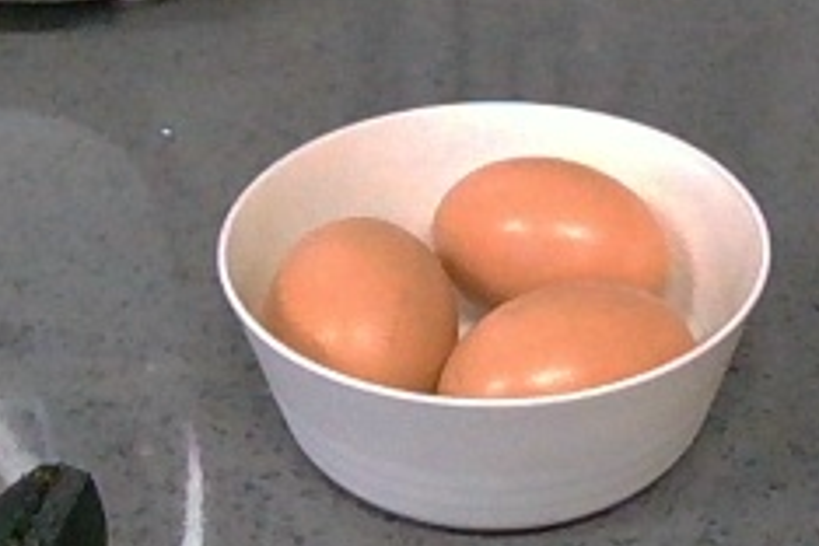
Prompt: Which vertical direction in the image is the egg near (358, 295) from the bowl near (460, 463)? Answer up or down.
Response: Up

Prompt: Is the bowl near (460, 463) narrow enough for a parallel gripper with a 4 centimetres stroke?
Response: Nope

